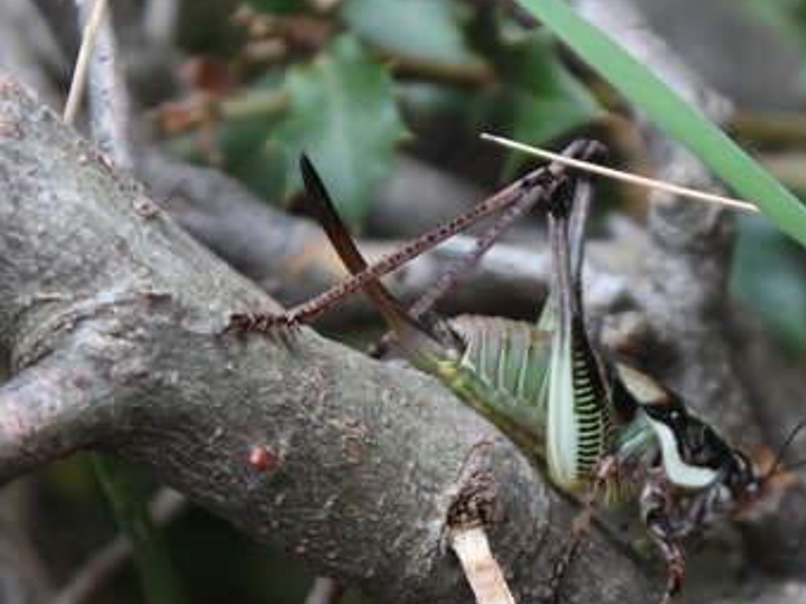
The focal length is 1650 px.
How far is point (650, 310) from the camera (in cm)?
14.4
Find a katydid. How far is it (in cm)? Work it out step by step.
Position in the image: (552, 379)
Opposite edges: (305, 160), (700, 521)
Apparent size = √((700 − 305)² + (521 − 160)²) = 535 px
True size ≈ 4.2 cm
Depth = focal length × true size ÷ apparent size = 1650 × 4.2 ÷ 535 = 13.0 cm
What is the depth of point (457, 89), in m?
0.169
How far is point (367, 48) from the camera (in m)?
0.157
